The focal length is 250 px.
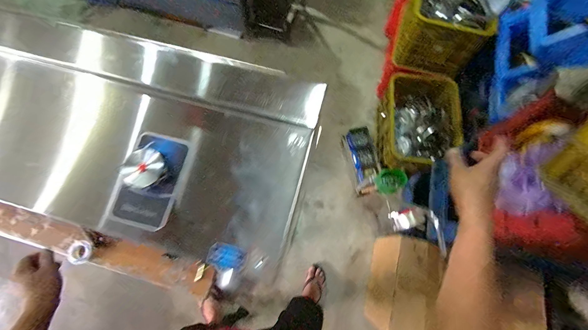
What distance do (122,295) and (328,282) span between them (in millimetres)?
1264

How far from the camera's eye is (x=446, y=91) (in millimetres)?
1385

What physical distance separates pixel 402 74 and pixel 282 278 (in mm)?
1363

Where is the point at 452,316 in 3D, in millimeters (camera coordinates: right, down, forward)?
(233, 223, 368)

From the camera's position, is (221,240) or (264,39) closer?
(221,240)

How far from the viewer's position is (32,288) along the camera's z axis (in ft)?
1.642

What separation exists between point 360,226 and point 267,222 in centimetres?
122.0

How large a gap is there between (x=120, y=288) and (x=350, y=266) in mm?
1402

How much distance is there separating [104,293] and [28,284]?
4.210ft

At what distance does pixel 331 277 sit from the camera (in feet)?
4.530

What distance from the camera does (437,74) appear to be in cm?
139.8

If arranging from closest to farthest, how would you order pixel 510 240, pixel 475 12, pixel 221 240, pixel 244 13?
pixel 221 240 → pixel 510 240 → pixel 475 12 → pixel 244 13

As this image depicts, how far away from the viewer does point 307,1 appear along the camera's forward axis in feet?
6.266

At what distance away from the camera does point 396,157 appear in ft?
4.643

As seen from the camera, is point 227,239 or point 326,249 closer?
point 227,239

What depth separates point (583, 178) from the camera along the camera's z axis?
50.0 cm

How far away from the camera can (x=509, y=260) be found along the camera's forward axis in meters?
0.677

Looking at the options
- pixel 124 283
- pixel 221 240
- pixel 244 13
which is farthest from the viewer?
pixel 244 13

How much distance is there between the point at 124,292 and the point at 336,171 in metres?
1.513

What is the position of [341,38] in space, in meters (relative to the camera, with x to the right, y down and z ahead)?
(0.371, -0.987, 1.952)

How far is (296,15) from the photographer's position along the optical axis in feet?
6.333

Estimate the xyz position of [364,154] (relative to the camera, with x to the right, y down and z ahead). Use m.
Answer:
(0.422, -0.065, 1.500)
